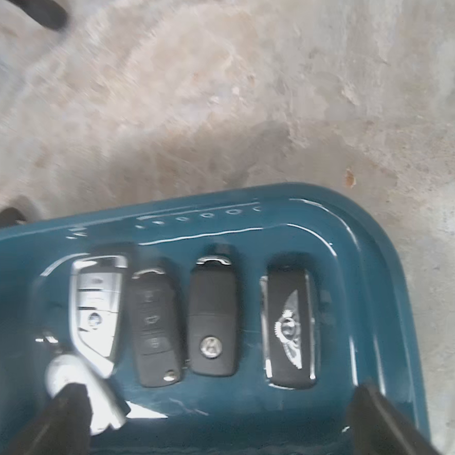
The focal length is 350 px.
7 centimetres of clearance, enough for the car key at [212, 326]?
Yep

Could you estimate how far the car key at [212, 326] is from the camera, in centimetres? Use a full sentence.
The car key at [212, 326] appears at a camera distance of 21.7 centimetres.

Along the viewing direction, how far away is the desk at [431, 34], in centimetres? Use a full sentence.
Relative to the camera, the desk at [431, 34] sits at a depth of 22.1 centimetres.

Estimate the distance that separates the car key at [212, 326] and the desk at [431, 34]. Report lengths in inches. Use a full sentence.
The real-world distance between the car key at [212, 326] and the desk at [431, 34] is approximately 8.7 inches.

